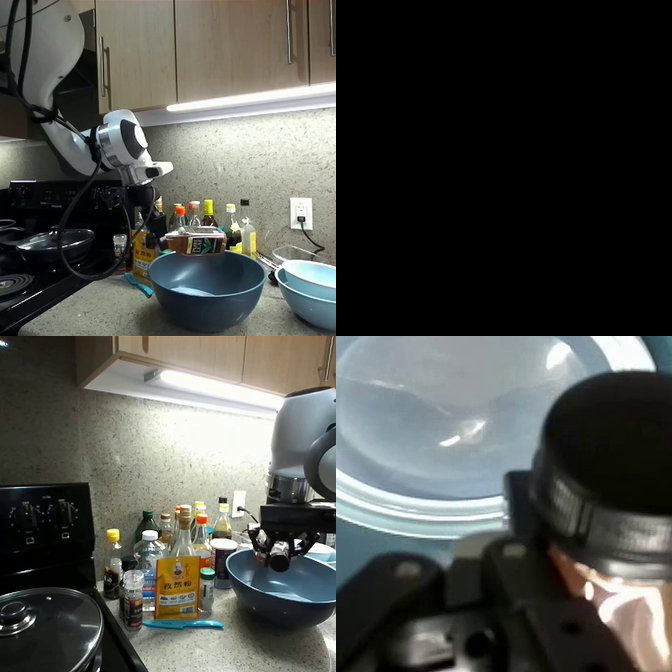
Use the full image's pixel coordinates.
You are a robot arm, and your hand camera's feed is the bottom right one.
> How much farther away does pixel <487, 347> sit than the black cap at <647, 471>? Give it in millimetres. No need to be exact.
183 mm
> which is deeper pixel <386, 623> or pixel <509, 513>
Pixel <509, 513>
> Which is the closer of the two, pixel <460, 366> or pixel <557, 444>?
Pixel <557, 444>
> Guess how far pixel <504, 375> is from the lens. Give it in millimetres. No need to be exact.
330 mm
> Would you say pixel <615, 499> lies more than 310 mm from where the camera is? Reply YES or NO.
NO
> Estimate, in the real 3D scene, the distance from pixel <615, 499> to the black cap at <647, 471>. Give it in millimetres. No need to be exact.
9 mm
> What's the straight distance from pixel <386, 623> over to pixel <460, 366>? Give it in millimetres. No need to be exact.
235 mm
